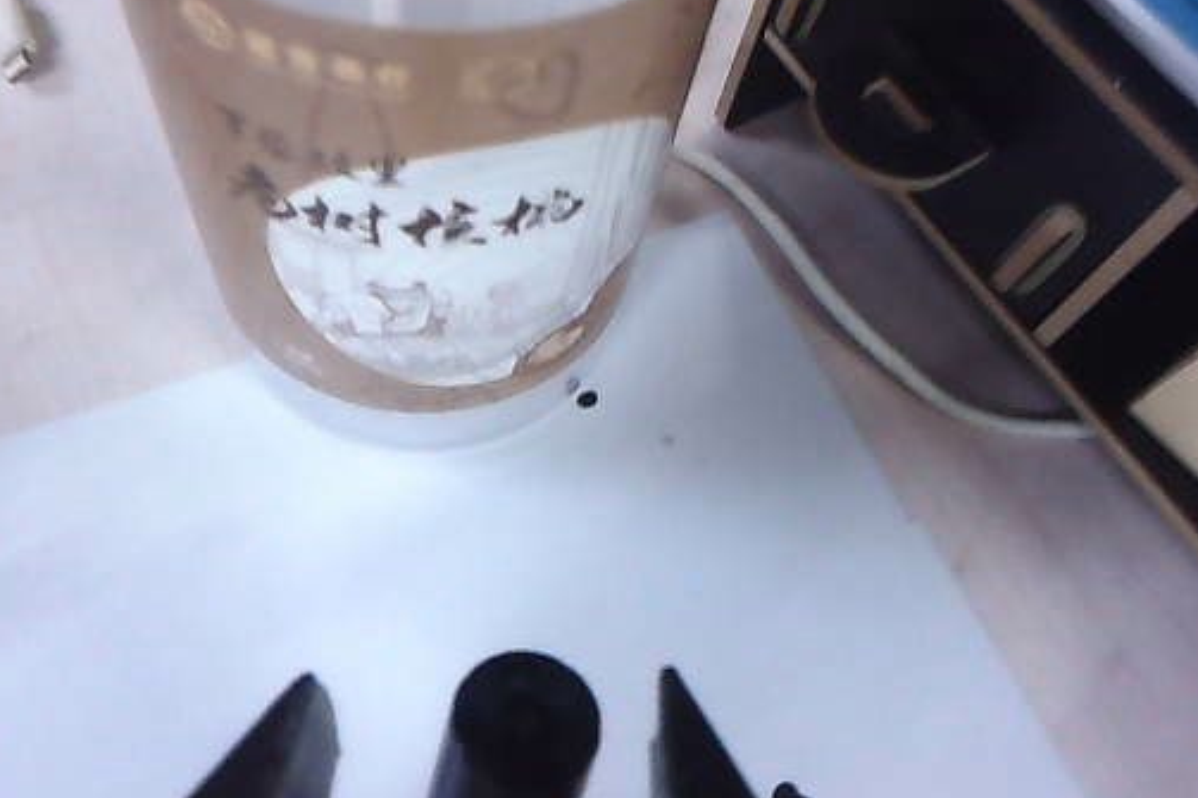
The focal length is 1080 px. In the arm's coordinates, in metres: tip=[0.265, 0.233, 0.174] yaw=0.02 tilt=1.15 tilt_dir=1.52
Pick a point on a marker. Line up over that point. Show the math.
Marker: pixel (513, 744)
Going straight down, the gripper lands at: (492, 711)
Offset right in the image ≈ 0.002 m
Offset up in the image ≈ -0.003 m
Image right, in the arm's axes = (cos(yaw), sin(yaw)) = (cos(0.02), sin(0.02)) = (1.000, 0.020)
Image up, in the arm's axes = (-sin(yaw), cos(yaw)) = (-0.020, 1.000)
Move = offset right · image right + offset up · image up = 0.002 · (1.000, 0.020) + (-0.003) · (-0.020, 1.000) = (0.002, -0.003) m
Goal = tip + move = (0.265, 0.233) + (0.002, -0.003) = (0.267, 0.230) m
Distance to move = √(0.002² + (-0.003)²) = 0.004 m
Lined up already (within 0.02 m)? 0.004 < 0.02, so yes
